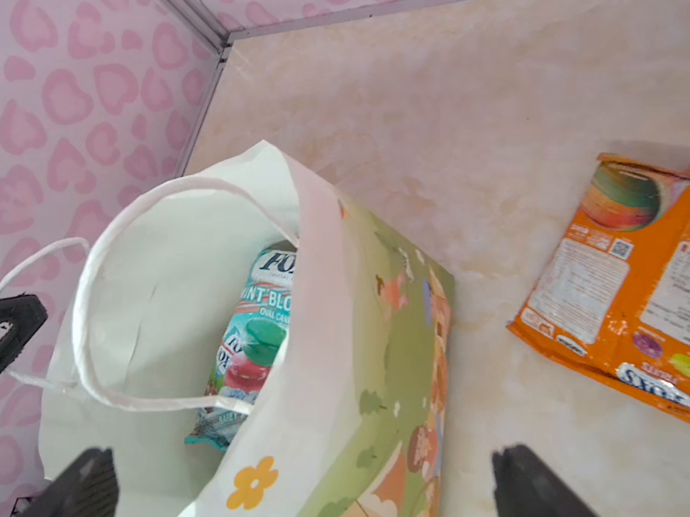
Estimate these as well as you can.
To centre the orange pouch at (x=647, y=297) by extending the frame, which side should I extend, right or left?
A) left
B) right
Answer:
B
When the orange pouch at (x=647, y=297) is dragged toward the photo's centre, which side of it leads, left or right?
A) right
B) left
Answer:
B
